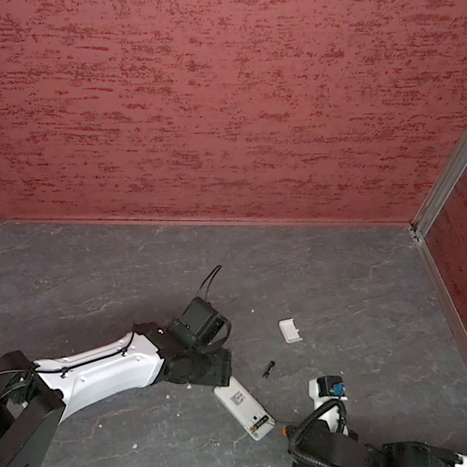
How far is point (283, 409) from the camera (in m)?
0.92
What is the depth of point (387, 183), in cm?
117.1
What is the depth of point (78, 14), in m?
0.85
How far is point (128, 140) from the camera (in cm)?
106.8
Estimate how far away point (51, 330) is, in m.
1.03
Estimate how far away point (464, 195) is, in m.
1.10
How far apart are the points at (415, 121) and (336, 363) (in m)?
0.58
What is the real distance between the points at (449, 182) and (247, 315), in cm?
62.3
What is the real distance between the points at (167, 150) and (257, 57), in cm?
29.2
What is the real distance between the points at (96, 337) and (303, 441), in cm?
55.9
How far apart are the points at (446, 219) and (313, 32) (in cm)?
62.3
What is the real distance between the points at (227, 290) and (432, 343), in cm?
47.1
